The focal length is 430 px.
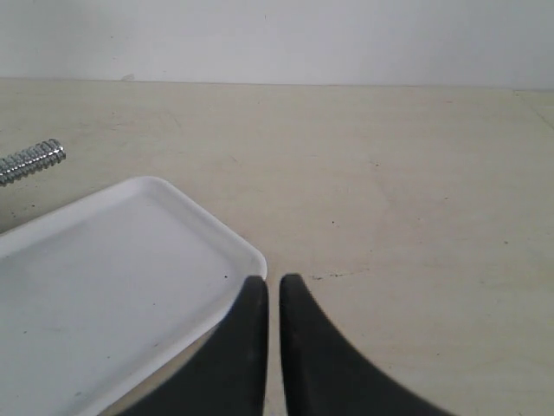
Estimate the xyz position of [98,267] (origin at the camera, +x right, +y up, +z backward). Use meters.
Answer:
(-0.151, -0.067, -0.367)

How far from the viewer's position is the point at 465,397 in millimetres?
284

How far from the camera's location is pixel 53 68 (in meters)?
0.687

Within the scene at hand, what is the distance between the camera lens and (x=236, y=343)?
0.082 meters

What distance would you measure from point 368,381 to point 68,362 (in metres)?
0.289

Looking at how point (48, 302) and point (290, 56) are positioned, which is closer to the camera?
point (48, 302)

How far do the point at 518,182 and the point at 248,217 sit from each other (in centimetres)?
31.5

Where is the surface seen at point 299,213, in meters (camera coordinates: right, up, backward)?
(0.024, -0.025, -0.433)

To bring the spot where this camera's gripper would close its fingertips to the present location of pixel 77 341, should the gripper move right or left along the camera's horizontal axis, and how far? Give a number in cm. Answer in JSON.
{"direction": "left", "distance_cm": 14.3}

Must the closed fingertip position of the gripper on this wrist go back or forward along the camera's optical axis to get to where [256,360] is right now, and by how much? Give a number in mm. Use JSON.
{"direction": "back", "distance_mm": 44}

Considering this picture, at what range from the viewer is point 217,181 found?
474 millimetres

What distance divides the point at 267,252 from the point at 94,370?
0.162 m

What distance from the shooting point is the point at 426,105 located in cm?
66.1

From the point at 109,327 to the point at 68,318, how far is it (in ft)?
0.108

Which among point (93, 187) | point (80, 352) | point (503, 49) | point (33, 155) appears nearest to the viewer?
point (80, 352)

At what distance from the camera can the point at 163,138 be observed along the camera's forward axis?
55.0 centimetres

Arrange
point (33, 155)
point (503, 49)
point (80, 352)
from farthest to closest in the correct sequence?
point (503, 49) > point (33, 155) > point (80, 352)

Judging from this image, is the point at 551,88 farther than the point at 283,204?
Yes

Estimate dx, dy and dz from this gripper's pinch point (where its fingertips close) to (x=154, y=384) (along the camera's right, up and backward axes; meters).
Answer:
(-0.082, -0.096, -0.166)

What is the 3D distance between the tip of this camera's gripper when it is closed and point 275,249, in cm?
27.1

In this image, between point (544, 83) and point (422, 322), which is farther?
point (544, 83)

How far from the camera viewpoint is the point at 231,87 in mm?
696

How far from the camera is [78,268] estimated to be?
0.365m

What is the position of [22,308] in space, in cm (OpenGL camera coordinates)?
(-19.3, -9.1, -32.9)

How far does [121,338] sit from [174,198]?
0.520ft

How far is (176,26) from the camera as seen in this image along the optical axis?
64.4 cm

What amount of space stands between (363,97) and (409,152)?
0.174 m
